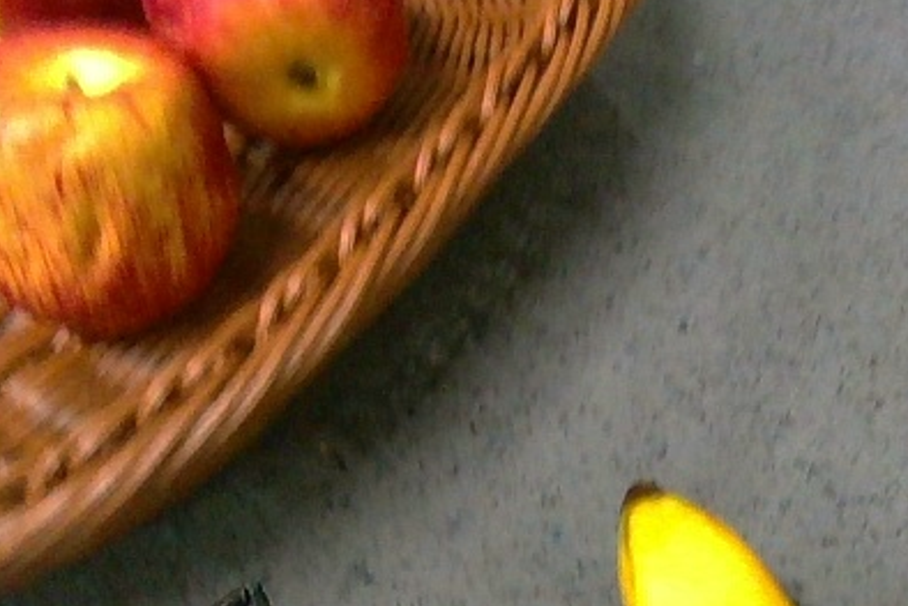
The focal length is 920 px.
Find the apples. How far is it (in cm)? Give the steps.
Location: (79, 171)
Edges: (28, 29), (145, 327)
Size in the image = sqrt((145 - 28)^2 + (327 - 29)^2) = 320 px
Real size ≈ 7.2 cm
Depth = focal length * real size / size in the image = 920 * 7.2 / 320 = 20.7 cm
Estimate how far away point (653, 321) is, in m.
0.249
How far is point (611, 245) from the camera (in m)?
0.264
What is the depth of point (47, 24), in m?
0.252
